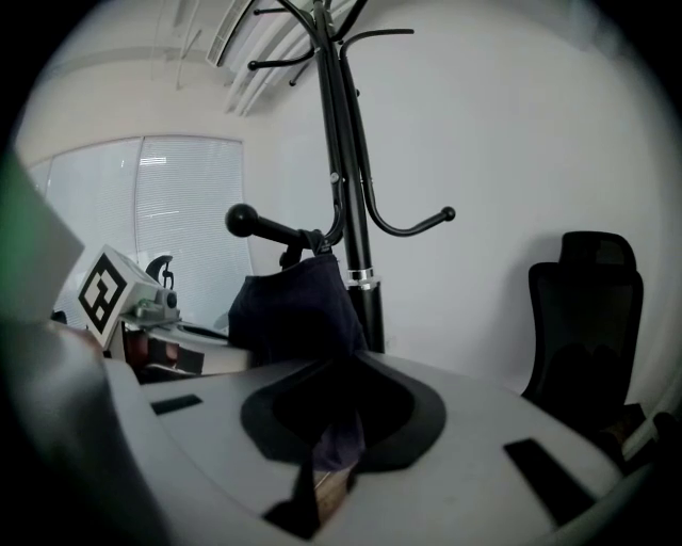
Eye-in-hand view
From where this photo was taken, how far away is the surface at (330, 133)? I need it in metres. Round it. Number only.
0.16
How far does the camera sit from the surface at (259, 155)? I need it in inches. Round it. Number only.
61
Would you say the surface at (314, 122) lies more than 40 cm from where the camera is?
yes
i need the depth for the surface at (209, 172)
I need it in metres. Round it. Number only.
1.22
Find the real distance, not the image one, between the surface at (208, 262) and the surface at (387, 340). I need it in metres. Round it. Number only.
1.73
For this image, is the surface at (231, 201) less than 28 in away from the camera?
no
